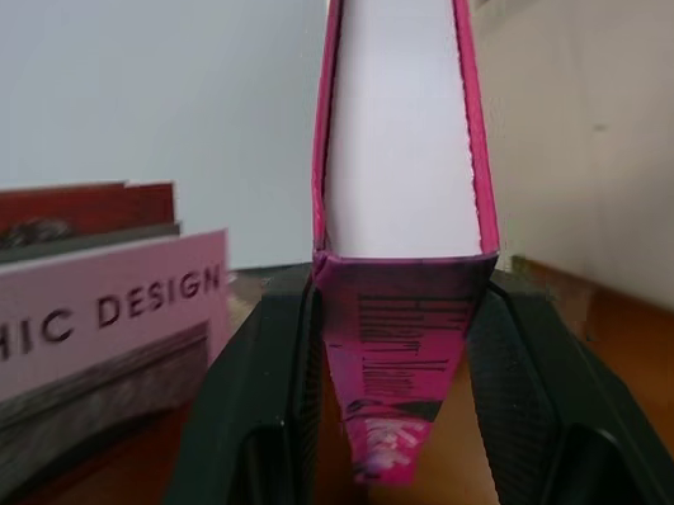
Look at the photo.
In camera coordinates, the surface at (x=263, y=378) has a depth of 65 millimeters.
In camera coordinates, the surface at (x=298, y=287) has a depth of 82 millimeters.
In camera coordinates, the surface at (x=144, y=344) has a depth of 199 millimeters.
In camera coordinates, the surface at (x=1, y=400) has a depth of 154 millimeters.
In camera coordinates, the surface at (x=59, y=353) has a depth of 168 millimeters.
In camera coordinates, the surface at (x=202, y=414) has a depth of 64 millimeters.
